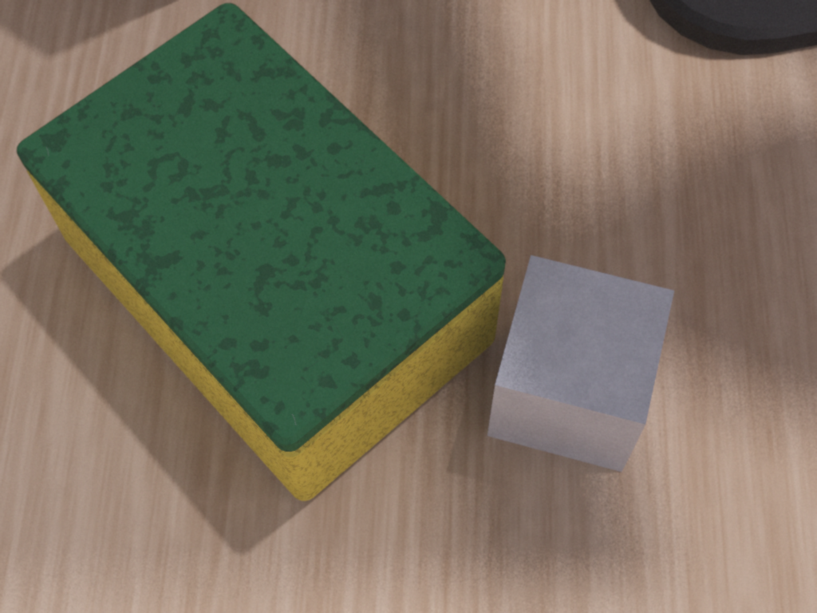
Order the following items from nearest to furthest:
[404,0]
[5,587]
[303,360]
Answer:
[303,360] → [5,587] → [404,0]

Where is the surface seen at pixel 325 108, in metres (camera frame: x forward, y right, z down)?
(0.246, -0.017, -0.041)

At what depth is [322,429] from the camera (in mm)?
223

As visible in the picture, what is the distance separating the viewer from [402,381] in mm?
235

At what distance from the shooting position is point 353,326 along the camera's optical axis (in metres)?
0.22

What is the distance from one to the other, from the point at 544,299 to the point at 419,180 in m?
0.04

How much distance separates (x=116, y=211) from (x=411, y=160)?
0.08m

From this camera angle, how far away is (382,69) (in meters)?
0.30

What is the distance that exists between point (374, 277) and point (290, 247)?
0.058 ft

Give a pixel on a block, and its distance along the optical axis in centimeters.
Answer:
[580,363], 23.1 centimeters

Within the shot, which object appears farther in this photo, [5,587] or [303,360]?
[5,587]

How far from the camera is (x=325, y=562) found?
244mm

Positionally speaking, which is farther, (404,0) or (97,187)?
(404,0)

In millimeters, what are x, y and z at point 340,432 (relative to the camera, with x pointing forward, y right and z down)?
(230, -13, 24)

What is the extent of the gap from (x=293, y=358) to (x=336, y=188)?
3.8 cm

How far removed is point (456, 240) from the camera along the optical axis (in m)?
0.23

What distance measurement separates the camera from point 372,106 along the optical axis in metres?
0.29

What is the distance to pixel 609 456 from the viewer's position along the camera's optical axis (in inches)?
9.68
